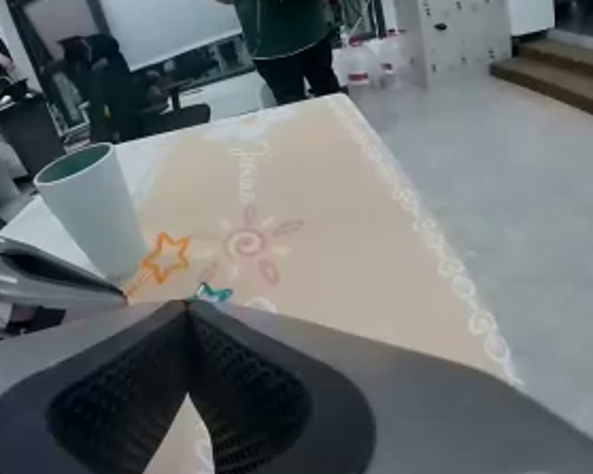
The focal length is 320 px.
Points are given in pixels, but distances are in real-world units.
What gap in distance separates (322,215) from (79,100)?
11.281 feet

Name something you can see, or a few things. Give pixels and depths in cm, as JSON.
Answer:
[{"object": "orange star", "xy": [164, 258], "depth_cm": 31.6}, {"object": "small teal star", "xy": [207, 290], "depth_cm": 27.6}, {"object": "teal-lined cup", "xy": [88, 198], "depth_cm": 22.6}]

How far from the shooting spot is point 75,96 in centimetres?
254.1

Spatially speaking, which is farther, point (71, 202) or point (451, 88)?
point (451, 88)

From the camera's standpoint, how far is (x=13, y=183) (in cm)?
239.6

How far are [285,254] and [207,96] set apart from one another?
2.676m

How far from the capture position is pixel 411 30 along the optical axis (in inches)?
87.37

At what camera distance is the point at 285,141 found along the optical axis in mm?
478

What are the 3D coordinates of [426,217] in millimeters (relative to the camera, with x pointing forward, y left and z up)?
(301, -116, 13)

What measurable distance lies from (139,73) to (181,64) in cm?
44.2

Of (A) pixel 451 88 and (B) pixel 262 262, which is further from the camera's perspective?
(A) pixel 451 88

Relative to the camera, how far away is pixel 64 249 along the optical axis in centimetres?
34.6

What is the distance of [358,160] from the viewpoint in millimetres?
396

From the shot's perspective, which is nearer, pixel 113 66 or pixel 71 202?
pixel 71 202

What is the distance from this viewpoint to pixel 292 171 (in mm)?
407

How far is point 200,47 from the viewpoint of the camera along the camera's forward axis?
8.260 feet

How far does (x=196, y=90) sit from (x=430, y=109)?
1985mm

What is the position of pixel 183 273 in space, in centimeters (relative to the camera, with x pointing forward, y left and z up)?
(29.5, 10.2, -3.7)
